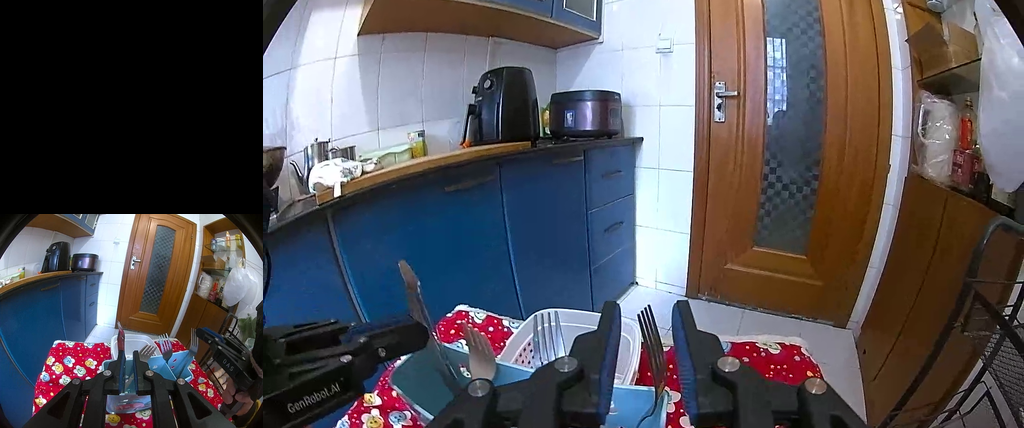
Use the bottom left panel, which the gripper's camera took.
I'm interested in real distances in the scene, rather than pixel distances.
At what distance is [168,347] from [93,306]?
1201 mm

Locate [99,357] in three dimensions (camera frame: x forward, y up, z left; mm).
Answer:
(317, -101, 100)

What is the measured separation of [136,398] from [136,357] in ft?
0.235

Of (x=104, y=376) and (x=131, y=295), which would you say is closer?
(x=104, y=376)

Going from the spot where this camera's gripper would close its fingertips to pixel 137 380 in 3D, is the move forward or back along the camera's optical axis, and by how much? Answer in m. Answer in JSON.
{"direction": "back", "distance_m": 0.054}

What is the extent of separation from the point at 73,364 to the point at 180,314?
143.7 centimetres

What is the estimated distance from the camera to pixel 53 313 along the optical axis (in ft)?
1.612

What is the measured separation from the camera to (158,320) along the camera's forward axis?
1.422m

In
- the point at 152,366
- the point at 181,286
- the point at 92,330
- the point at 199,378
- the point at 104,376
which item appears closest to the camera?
the point at 104,376

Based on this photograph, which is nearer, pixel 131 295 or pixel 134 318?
pixel 131 295

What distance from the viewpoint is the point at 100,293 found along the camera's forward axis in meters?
1.288

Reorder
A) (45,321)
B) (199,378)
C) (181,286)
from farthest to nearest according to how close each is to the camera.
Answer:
(181,286), (45,321), (199,378)

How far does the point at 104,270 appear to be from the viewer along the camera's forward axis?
44.48 inches

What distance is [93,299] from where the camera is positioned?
3.808ft

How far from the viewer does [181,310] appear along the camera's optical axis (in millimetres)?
1310

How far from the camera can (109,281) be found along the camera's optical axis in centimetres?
120.3

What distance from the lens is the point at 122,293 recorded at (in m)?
1.268

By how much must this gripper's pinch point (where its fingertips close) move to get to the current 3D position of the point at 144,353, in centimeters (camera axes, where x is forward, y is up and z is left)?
(2.4, -0.8, -2.4)

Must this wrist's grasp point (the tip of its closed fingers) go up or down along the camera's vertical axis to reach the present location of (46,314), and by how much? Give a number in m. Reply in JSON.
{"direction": "up", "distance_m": 0.104}

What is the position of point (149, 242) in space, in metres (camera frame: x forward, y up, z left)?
(0.911, 1.036, -0.242)

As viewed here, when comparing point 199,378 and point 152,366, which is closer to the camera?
point 152,366

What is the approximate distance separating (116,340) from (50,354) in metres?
0.245

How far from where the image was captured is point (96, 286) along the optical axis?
112.6cm

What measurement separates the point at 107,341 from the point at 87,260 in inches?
38.52

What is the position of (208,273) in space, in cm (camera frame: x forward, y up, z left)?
(82.8, 64.7, -96.8)

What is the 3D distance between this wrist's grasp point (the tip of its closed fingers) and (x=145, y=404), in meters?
0.121

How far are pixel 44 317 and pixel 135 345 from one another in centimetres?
50.7
